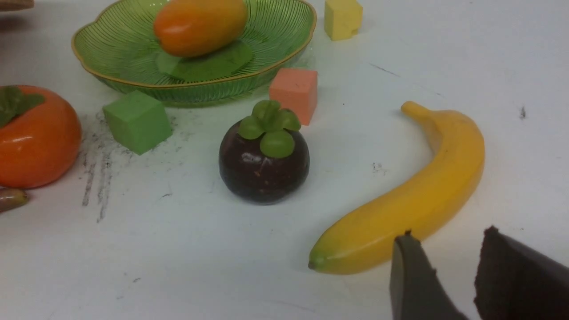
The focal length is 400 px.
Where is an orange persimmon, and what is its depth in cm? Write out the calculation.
Pixel: (40, 125)
Edges: (40, 87), (40, 186)
Size in the image = 186 − 87 = 99 px
Physical size ≈ 7.4 cm
Distance from the camera = focal length × physical size ÷ size in the image = 400 × 7.4 ÷ 99 = 29.9 cm
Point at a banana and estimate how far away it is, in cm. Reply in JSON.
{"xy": [418, 207], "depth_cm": 24.3}
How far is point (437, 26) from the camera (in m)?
0.49
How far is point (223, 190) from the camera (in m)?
0.30
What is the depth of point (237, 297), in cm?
23.8
